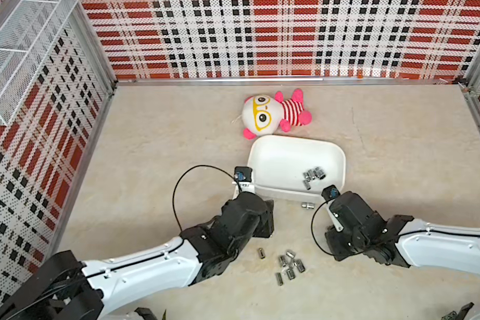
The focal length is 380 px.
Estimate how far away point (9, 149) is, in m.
0.81
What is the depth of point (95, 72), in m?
1.19
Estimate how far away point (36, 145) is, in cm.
90.5
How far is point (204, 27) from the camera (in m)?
1.14
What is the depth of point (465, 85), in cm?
125.8
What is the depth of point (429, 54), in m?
1.22
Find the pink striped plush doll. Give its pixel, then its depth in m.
(262, 114), 1.054 m
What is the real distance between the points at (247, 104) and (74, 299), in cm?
71.3
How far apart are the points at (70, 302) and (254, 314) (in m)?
0.44
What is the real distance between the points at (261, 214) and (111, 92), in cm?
81.7
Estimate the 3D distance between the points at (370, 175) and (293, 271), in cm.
33.0
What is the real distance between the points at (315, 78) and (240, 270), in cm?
68.7
